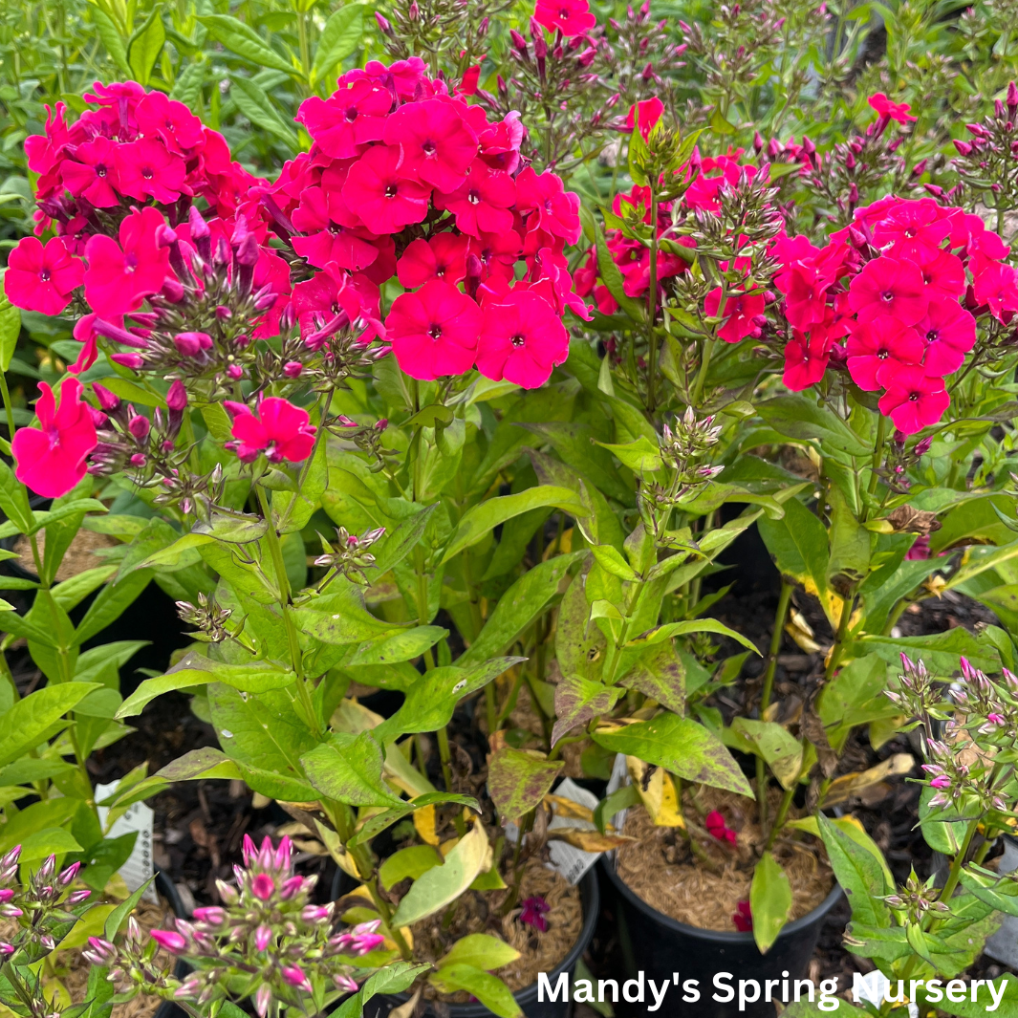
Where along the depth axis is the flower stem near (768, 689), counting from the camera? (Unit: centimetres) about 126.6 centimeters
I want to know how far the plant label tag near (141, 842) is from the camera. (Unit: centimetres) about 111.0 centimeters
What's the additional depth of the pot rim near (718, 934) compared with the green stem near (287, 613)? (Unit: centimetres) about 27.2 centimeters
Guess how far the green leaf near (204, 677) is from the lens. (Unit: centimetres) about 88.0 centimeters
